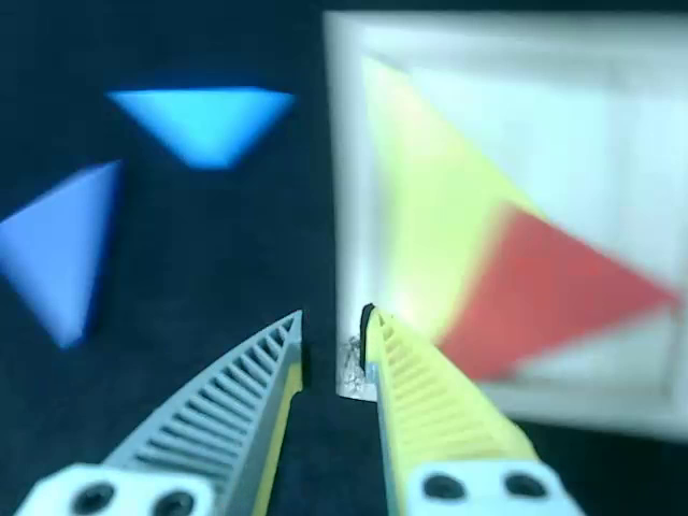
In this image, the depth of pixel (525, 391) is roughly 0.170 meters.
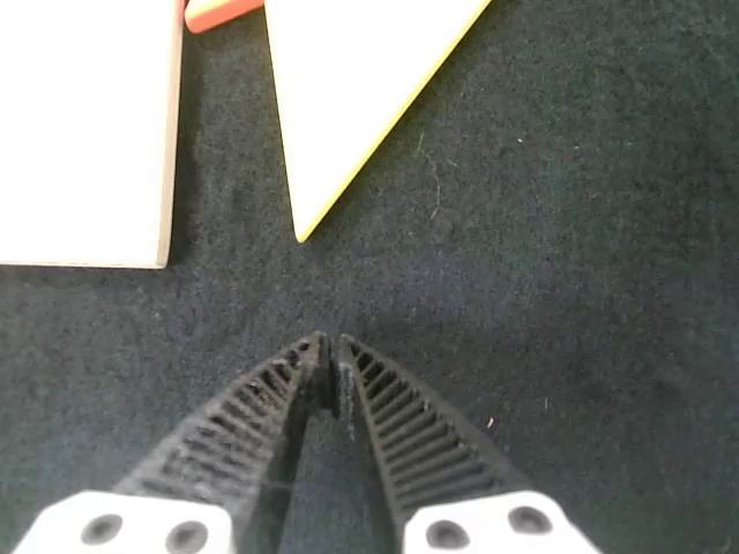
In this image, the depth of pixel (529, 308) is roughly 0.146 meters.
